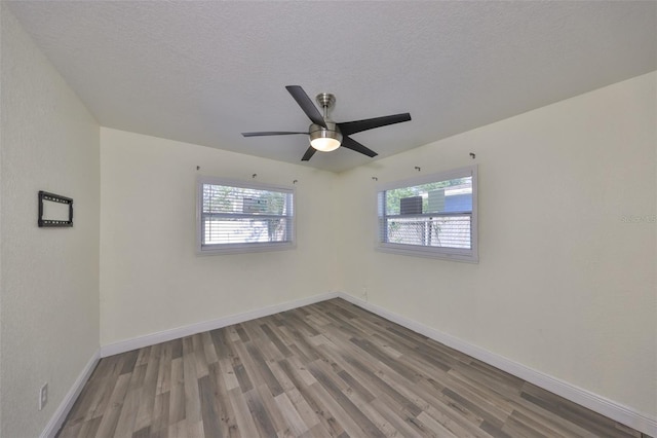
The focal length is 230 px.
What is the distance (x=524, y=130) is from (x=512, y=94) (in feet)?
1.60

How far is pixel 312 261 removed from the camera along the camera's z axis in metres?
4.03

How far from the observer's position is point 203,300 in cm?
298

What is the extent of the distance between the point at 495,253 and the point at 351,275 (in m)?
2.27

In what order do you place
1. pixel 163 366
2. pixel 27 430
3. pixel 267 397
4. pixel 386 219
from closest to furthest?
pixel 27 430 → pixel 267 397 → pixel 163 366 → pixel 386 219

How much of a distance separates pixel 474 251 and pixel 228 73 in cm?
276

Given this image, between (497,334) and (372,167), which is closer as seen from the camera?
(497,334)

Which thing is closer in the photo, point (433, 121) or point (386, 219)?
point (433, 121)

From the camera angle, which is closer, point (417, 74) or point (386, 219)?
point (417, 74)

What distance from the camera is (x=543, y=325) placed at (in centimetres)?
198

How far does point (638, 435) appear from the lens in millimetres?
1531

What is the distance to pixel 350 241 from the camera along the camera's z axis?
160 inches

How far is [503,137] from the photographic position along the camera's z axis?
224cm

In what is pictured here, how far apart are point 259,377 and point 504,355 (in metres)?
2.36

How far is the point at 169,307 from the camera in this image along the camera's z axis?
2758 mm

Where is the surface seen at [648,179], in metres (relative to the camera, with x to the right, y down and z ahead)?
(2.21, -0.27, 1.56)

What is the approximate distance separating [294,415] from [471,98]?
112 inches

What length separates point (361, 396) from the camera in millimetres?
1866

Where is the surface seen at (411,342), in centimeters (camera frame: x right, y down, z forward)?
(98, 147, 269)

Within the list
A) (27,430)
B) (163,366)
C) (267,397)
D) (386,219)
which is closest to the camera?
(27,430)

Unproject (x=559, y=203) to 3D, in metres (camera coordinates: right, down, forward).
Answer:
(1.96, -0.13, 1.92)

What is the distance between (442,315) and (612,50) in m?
2.57

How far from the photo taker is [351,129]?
183 centimetres
